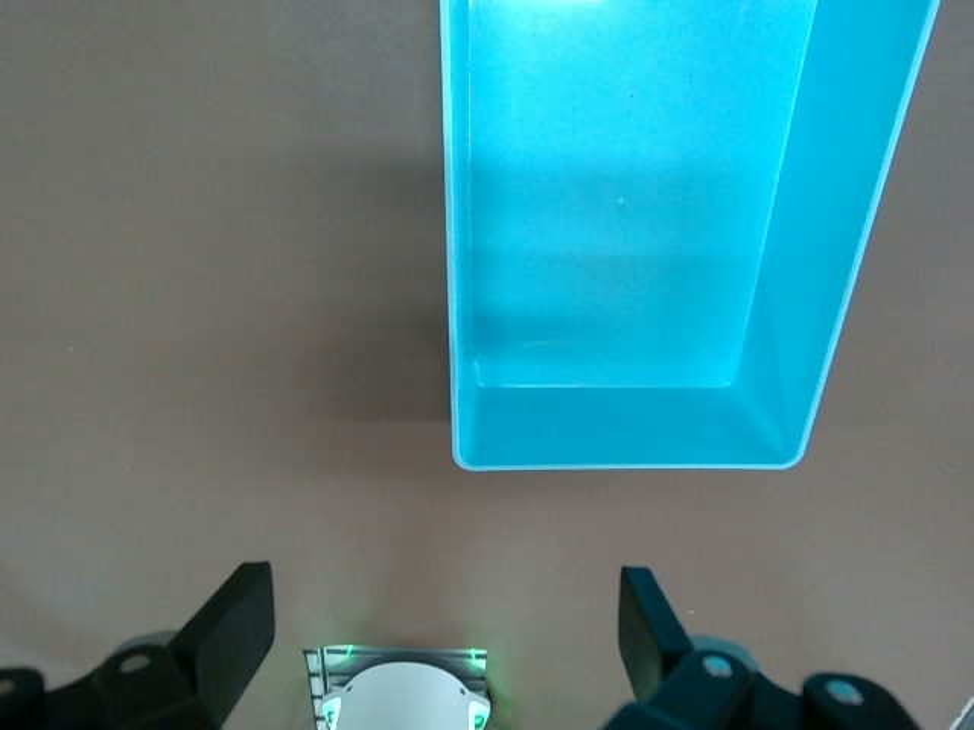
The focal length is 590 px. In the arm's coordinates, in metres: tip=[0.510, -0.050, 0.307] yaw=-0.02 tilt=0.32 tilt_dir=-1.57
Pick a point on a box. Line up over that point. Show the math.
Box: at (853, 230)
Where the gripper would land: (467, 275)
Offset right in the picture ≈ 0.226 m
Offset up in the picture ≈ 0.051 m
Picture right, in the arm's axes = (cos(yaw), sin(yaw)) = (cos(-0.02), sin(-0.02)) = (1.000, -0.020)
Picture up, in the arm's axes = (-sin(yaw), cos(yaw)) = (0.020, 1.000)
Move = offset right × picture right + offset up × picture up = 0.226 × (1.000, -0.020) + 0.051 × (0.020, 1.000) = (0.227, 0.046) m
New position = tip + move = (0.510, -0.050) + (0.227, 0.046) = (0.737, -0.004) m
Length of the move = √(0.227² + 0.046²) = 0.232 m
Lined up before the move (within 0.02 m)? 0.232 ≥ 0.02, so no
